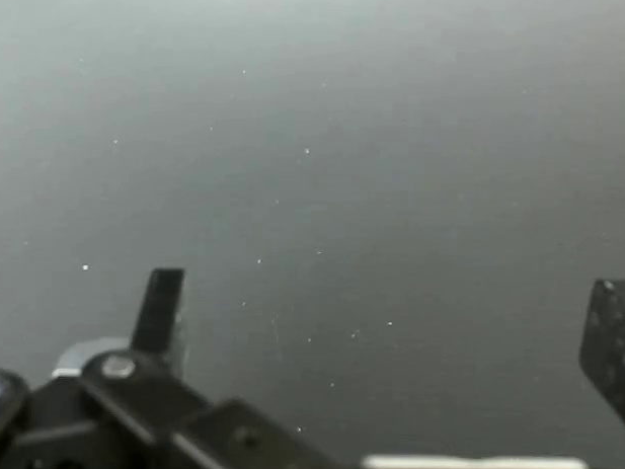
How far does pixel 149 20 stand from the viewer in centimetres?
40.6

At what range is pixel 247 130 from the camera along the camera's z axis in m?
0.42

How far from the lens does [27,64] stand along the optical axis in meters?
0.40

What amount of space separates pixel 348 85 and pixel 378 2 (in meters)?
0.05

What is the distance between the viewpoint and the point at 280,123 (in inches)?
16.76

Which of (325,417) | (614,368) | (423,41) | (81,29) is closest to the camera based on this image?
(614,368)

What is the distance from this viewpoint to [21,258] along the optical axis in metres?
0.42

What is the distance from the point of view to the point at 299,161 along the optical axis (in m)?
0.43

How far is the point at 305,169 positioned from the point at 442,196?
8.3cm

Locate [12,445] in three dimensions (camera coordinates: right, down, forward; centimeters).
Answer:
(-4.1, 2.9, 10.0)

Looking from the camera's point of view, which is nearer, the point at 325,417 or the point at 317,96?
the point at 317,96

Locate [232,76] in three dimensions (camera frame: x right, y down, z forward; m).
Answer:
(-0.046, -0.090, 0.418)

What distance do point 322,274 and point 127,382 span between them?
335 mm

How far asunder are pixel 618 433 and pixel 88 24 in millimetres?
404

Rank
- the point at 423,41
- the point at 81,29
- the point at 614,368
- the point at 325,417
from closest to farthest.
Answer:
1. the point at 614,368
2. the point at 81,29
3. the point at 423,41
4. the point at 325,417

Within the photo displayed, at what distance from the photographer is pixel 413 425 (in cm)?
46.8

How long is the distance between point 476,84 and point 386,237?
10.3cm

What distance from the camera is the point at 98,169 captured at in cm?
41.6

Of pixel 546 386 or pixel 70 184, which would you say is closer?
pixel 70 184

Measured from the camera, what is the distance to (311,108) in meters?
0.43

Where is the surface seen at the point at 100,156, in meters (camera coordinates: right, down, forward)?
(-0.121, -0.045, 0.415)

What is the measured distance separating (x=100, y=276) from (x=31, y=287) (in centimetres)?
4.0

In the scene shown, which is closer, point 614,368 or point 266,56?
point 614,368
